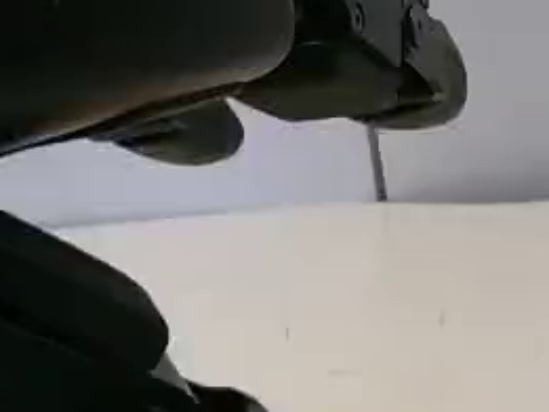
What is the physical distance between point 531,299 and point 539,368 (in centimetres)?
6.9

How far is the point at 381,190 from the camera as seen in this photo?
0.596 meters

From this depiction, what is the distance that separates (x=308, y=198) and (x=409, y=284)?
0.526ft

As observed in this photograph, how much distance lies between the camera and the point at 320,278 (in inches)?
20.12

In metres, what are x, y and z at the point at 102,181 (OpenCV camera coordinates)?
(-0.135, -0.018, 0.660)

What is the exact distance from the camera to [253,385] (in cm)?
41.0

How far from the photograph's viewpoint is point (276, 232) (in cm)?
59.7

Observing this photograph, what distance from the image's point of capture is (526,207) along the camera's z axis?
54.9 cm

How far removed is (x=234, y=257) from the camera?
0.575 m

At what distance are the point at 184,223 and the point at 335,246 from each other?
0.146 metres

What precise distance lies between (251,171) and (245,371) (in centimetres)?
22.4

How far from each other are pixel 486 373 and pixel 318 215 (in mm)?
250

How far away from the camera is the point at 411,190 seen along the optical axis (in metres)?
0.583

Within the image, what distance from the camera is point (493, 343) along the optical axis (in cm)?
40.2

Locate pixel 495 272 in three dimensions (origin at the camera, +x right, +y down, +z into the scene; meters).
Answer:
(0.128, 0.039, 0.474)

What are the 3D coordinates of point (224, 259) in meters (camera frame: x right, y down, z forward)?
(-0.034, 0.038, 0.575)

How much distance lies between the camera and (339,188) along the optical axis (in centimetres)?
60.5
